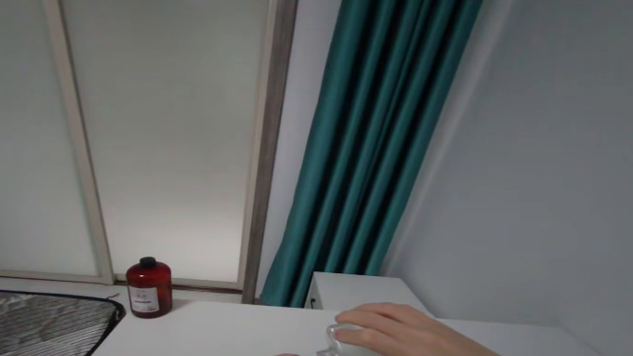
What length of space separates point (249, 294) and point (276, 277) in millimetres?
305

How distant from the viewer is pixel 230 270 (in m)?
1.563

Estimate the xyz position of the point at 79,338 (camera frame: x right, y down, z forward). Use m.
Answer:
(-0.576, 0.506, 0.551)

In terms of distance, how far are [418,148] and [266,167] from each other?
0.581 meters

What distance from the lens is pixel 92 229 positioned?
142.8 cm

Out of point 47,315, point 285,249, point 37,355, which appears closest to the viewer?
point 37,355

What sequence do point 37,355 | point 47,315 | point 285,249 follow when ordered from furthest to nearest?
1. point 285,249
2. point 47,315
3. point 37,355

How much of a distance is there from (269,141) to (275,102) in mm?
178

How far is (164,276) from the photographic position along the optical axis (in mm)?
460

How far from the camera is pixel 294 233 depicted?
1253mm

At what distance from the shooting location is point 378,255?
132.0 cm

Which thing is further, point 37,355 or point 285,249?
point 285,249

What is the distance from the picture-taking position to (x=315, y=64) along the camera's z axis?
48.36 inches

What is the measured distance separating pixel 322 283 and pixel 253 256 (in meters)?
0.452

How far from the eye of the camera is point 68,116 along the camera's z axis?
1239 mm

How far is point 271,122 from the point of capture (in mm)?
1218

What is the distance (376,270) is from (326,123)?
0.889m

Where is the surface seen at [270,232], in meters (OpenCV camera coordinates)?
(-0.218, 0.342, 1.351)

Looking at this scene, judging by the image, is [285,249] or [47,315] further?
[285,249]

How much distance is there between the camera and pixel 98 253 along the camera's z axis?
148.0 centimetres

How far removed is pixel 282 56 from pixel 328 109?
296 mm

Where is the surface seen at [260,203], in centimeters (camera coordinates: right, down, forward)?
(-25.4, 15.0, 130.8)
